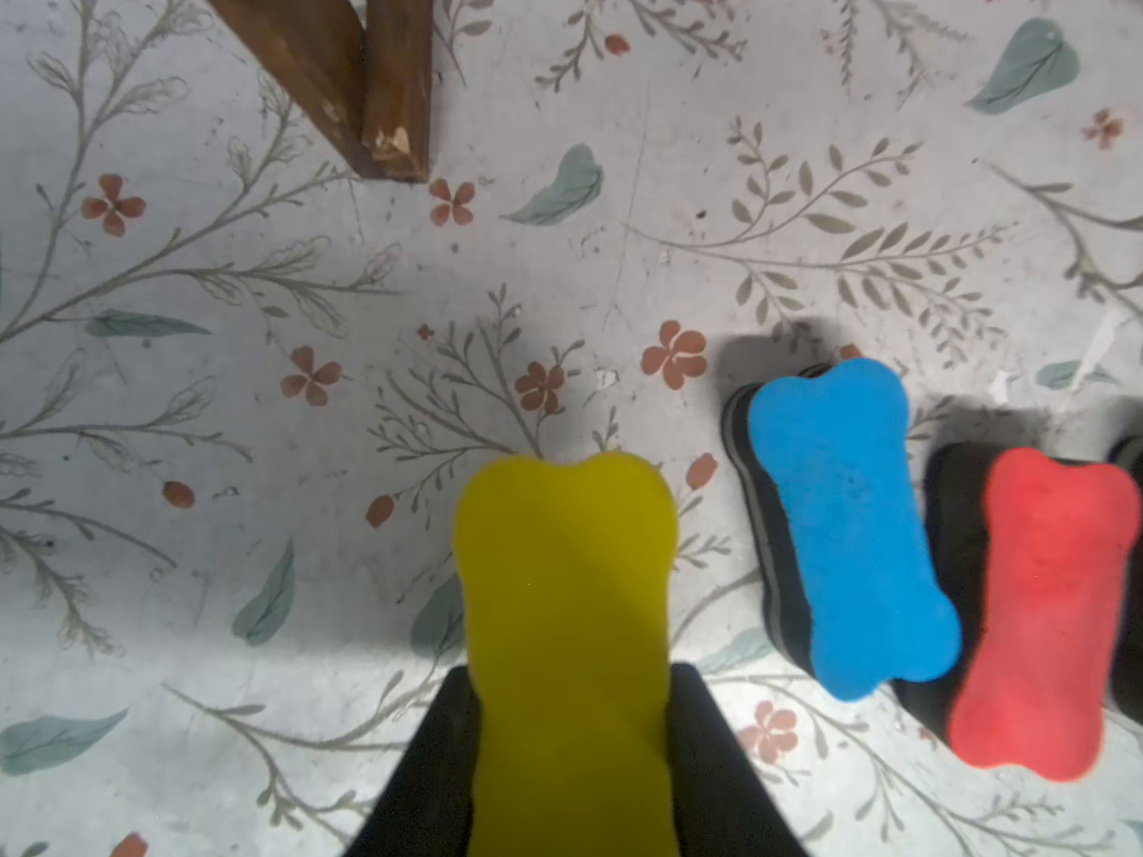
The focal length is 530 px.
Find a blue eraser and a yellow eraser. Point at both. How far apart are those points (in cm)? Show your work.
Blue eraser: at (859, 614), depth ≈ 11.9 cm
Yellow eraser: at (563, 539), depth ≈ 8.5 cm
Gap in the image plane ≈ 7.1 cm
Depth gap = 11.9 - 8.5 = 3.4 cm
Straight-line distance = √(gap in the image plane² + depth gap²) = √(7.1² + 3.4²) = 7.9 cm
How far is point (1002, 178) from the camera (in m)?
0.142
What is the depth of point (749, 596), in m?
0.136
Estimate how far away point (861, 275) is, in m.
0.140
